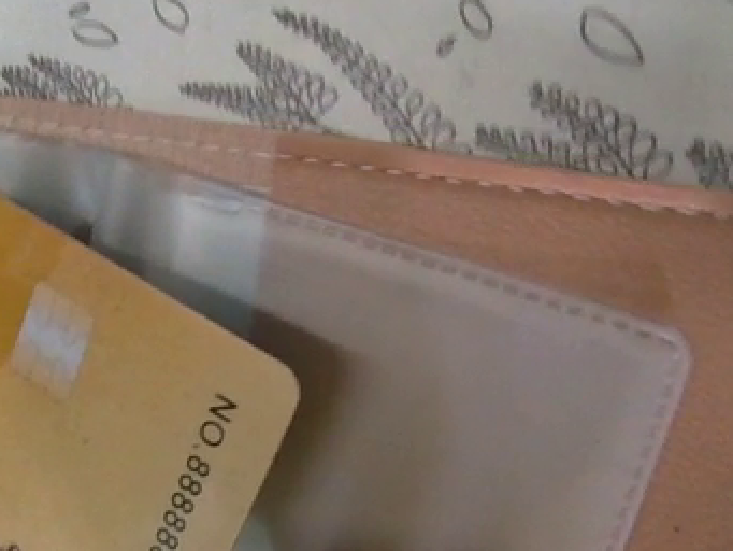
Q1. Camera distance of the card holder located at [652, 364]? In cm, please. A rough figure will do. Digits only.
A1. 8

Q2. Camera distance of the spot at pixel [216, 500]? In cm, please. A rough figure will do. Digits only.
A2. 9

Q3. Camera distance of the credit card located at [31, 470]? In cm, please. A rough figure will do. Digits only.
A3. 10

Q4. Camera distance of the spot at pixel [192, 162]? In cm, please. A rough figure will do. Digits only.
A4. 9

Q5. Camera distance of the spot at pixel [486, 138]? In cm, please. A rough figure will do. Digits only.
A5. 9

